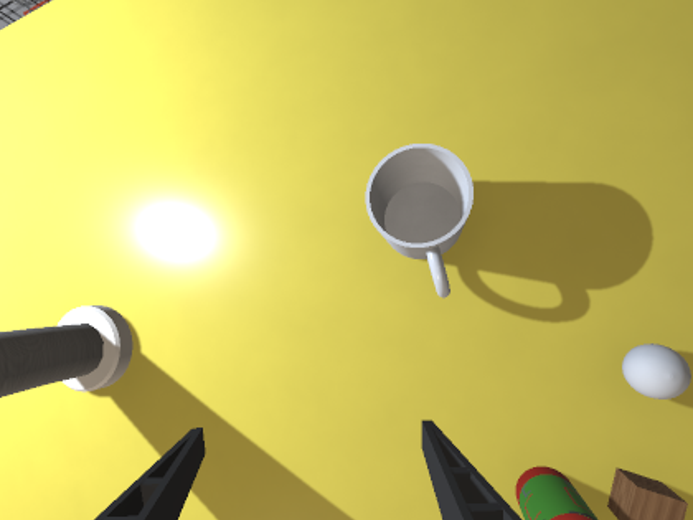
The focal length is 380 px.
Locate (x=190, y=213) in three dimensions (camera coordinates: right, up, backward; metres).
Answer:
(-0.168, 0.049, -0.411)

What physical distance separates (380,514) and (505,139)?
35.3cm

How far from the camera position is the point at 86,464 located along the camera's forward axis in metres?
0.41

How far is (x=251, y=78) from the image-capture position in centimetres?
40.9

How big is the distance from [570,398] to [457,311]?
0.11 meters

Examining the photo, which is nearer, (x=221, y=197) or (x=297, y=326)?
(x=297, y=326)

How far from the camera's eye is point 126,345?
40.3 centimetres

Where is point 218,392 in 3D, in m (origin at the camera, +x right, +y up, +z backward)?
(-0.129, -0.133, -0.385)

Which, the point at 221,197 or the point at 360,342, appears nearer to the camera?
the point at 360,342

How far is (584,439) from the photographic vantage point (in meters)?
0.31

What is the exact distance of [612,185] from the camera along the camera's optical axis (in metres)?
0.32

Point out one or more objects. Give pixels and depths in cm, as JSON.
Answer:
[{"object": "ball", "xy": [655, 372], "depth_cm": 27.3}, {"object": "block", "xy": [647, 507], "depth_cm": 27.2}, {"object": "mug", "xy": [421, 203], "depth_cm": 35.4}]

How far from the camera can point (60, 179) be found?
454 mm

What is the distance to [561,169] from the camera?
1.096ft

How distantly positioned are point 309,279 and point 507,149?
0.22 meters

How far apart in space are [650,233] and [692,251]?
0.03 m

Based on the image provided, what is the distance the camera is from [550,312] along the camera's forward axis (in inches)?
12.82
